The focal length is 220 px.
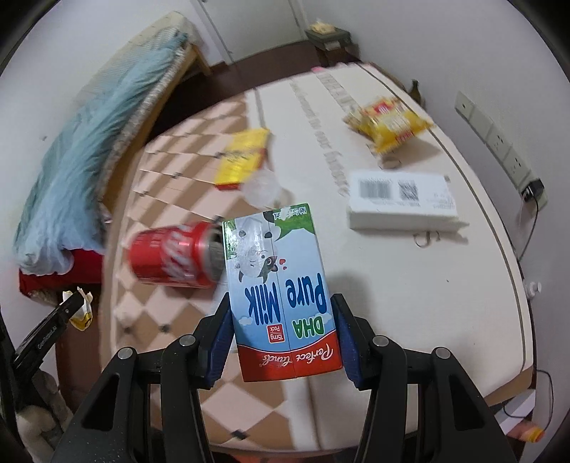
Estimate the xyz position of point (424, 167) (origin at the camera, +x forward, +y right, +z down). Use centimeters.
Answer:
(20.3, 16.0, -8.6)

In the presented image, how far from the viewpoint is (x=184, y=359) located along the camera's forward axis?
6.2 cm

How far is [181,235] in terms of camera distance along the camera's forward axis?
0.576 feet

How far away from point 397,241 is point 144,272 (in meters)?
0.246

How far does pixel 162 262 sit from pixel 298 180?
16.6 cm

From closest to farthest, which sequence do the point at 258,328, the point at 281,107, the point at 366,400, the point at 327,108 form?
the point at 258,328 → the point at 366,400 → the point at 327,108 → the point at 281,107

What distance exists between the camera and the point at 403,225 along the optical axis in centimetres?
17.4

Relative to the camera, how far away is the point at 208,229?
18.4 centimetres

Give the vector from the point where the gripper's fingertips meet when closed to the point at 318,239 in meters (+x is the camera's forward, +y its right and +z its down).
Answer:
(0.078, 0.032, -0.039)

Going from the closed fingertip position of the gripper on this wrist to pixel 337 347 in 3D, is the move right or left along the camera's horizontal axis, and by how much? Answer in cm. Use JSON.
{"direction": "right", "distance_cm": 2.3}

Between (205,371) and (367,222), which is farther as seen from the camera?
(367,222)

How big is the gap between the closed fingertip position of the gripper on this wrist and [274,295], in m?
0.035

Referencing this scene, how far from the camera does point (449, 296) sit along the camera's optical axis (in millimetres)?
149

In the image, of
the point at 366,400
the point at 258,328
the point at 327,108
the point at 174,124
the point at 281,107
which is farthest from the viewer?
the point at 174,124

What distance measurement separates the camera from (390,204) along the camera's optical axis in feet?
0.536

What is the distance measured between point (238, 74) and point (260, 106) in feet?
5.592

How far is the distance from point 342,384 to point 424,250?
13.9cm

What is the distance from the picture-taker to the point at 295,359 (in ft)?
0.288

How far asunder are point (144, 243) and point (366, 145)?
271 mm

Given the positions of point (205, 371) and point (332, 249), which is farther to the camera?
point (332, 249)

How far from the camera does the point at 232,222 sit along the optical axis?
11.0cm

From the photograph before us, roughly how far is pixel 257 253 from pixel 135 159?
509 millimetres

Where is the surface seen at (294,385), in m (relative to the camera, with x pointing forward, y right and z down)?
(0.160, 0.010, 0.123)

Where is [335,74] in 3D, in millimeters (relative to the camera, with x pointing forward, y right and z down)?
(326, 101, -325)

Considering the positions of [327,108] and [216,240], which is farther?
[327,108]

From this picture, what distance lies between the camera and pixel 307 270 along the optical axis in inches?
3.89

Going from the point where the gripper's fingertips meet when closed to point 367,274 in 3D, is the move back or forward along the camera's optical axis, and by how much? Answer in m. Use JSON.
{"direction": "forward", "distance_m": 0.052}
